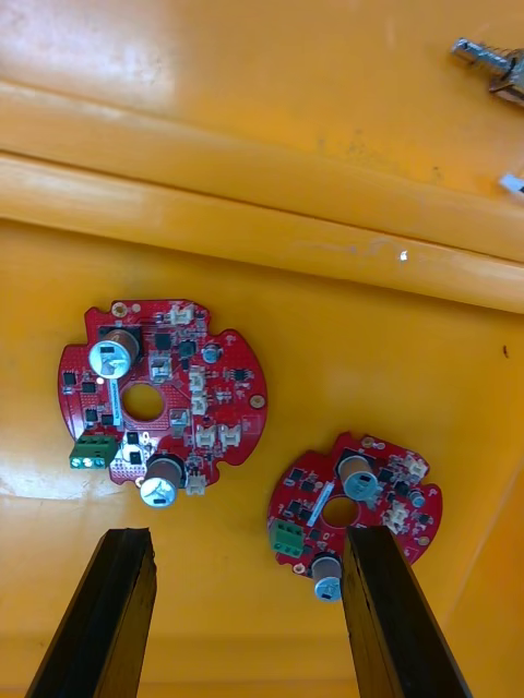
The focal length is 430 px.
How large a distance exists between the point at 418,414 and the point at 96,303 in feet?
0.546

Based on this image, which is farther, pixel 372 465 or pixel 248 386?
pixel 372 465

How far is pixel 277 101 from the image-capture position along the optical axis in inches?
6.46

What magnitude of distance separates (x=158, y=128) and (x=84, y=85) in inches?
2.93

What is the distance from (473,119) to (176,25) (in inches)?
4.86

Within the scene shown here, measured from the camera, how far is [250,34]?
156 mm

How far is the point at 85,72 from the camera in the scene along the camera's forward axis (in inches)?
5.99

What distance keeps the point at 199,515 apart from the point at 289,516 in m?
0.047

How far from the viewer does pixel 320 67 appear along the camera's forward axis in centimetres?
16.2

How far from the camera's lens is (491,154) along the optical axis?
182 millimetres

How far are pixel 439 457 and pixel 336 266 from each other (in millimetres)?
162

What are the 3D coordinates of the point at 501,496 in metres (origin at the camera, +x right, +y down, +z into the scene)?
(0.147, 0.093, 0.250)

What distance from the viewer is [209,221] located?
112mm

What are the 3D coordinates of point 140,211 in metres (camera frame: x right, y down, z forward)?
(-0.028, -0.032, 0.109)

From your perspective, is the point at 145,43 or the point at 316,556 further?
the point at 316,556

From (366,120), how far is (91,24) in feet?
0.351

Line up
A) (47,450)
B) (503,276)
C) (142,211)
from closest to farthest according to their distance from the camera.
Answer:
1. (142,211)
2. (503,276)
3. (47,450)

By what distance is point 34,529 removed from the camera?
0.698 feet

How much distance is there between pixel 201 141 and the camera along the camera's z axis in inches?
4.17

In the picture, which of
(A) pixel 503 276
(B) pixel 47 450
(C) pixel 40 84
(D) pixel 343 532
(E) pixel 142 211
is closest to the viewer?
(E) pixel 142 211

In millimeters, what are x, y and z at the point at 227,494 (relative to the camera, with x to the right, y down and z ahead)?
(-12, 81, 222)

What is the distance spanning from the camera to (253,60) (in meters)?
0.158

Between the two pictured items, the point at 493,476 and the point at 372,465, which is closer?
the point at 372,465
